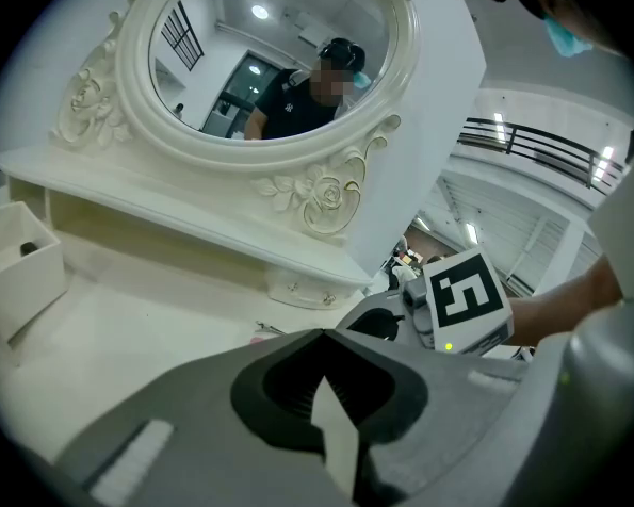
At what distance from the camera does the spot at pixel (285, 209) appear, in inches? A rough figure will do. 12 in
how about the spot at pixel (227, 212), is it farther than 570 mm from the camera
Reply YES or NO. NO
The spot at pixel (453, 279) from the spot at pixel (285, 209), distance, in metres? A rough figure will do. 0.28 m
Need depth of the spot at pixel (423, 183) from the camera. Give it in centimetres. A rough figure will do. 46 cm
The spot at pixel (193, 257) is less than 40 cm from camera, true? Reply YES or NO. YES
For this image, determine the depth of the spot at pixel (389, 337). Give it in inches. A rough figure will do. 6 in
